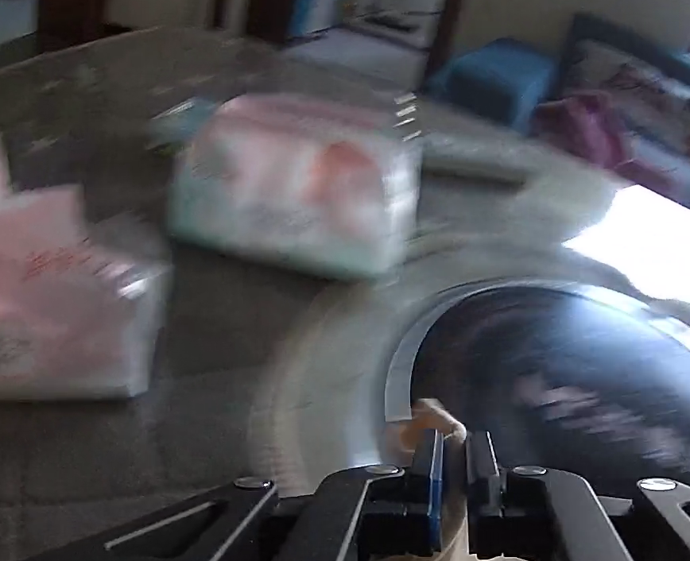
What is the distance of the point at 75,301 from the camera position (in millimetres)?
201

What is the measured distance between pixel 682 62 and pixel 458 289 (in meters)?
1.685

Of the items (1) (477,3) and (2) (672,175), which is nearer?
(2) (672,175)

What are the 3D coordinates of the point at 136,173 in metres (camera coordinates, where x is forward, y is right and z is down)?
(0.370, -0.140, -0.070)

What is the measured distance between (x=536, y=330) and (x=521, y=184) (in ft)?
0.628

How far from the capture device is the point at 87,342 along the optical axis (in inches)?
8.09

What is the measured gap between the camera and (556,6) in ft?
5.681

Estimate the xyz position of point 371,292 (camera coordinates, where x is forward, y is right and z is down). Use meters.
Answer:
(0.316, 0.014, 0.007)

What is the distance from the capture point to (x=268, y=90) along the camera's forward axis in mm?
534

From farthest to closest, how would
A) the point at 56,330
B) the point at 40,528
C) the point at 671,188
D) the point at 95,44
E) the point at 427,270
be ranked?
the point at 671,188 > the point at 95,44 > the point at 427,270 > the point at 56,330 > the point at 40,528

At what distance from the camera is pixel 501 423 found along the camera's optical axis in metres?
0.257

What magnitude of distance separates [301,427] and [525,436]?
0.102 meters

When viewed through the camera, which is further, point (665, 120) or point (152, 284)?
point (665, 120)

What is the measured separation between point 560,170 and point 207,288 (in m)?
0.366

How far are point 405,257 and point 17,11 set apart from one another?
3.667 meters

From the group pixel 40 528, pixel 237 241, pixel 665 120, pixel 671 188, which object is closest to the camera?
pixel 40 528

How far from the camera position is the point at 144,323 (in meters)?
0.222

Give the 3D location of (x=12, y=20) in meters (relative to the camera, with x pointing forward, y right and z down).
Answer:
(2.801, -2.011, -1.493)

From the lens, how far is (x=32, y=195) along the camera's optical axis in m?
0.197

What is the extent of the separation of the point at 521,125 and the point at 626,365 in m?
1.083

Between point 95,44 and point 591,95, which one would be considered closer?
point 95,44

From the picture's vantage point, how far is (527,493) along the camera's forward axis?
0.099m

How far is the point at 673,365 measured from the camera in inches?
12.37
